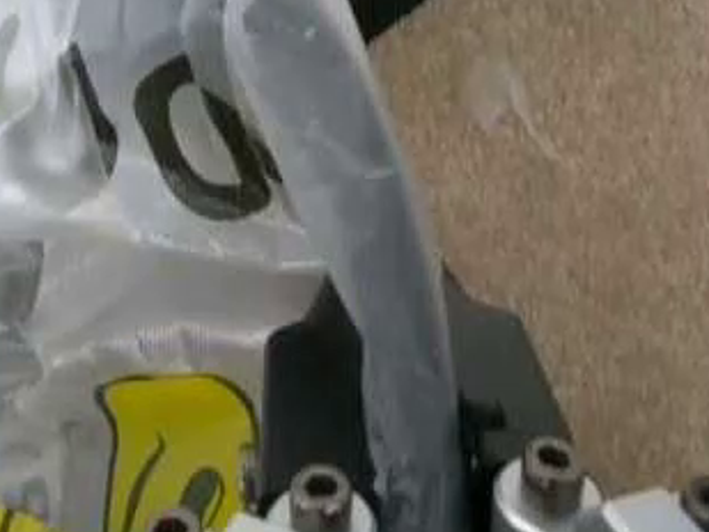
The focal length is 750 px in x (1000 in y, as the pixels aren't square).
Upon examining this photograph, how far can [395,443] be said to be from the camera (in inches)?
3.93

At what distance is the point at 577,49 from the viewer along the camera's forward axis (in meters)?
0.457

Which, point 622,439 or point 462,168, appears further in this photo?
point 462,168

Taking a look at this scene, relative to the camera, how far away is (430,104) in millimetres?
473

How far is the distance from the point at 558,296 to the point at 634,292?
0.122 feet

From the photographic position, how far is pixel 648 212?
0.410m

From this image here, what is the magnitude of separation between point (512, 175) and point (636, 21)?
0.101 meters

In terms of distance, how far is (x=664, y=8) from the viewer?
1.475 ft

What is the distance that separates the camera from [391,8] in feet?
1.616

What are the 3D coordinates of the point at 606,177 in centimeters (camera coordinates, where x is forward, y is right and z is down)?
(42.3, 13.8, -3.6)

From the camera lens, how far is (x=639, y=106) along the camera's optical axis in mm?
433

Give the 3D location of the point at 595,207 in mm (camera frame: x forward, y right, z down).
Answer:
(419, 131, -24)

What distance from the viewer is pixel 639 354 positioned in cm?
38.5

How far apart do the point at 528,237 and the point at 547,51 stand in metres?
0.095

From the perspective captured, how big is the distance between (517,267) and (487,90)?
9.3 cm

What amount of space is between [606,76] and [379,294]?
1.249ft

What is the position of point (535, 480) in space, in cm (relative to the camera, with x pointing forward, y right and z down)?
(9.3, 2.2, 2.0)

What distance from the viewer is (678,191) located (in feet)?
1.342

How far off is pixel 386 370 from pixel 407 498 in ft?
0.043
